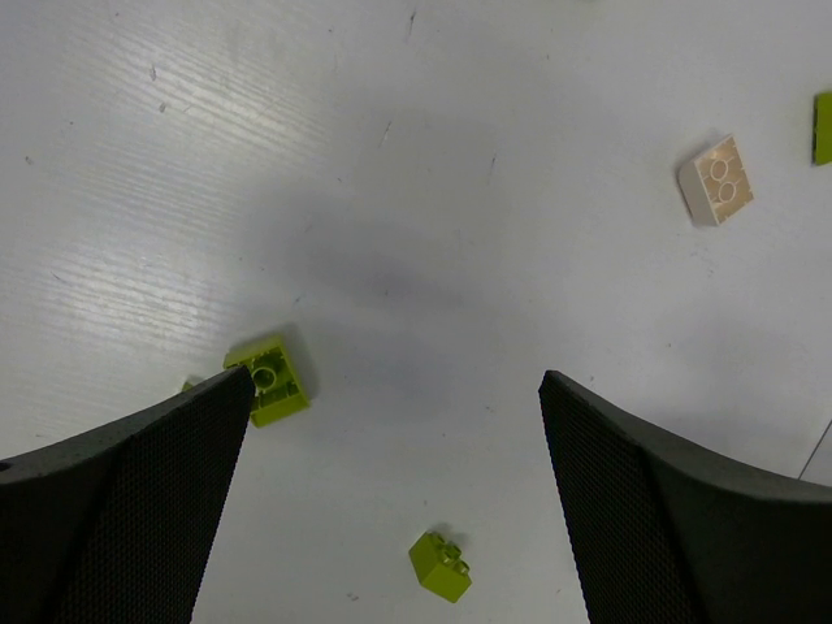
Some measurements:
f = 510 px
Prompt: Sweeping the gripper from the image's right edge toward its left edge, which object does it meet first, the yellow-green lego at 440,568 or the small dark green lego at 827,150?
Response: the small dark green lego

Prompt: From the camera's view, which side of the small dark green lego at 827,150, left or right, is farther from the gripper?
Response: right

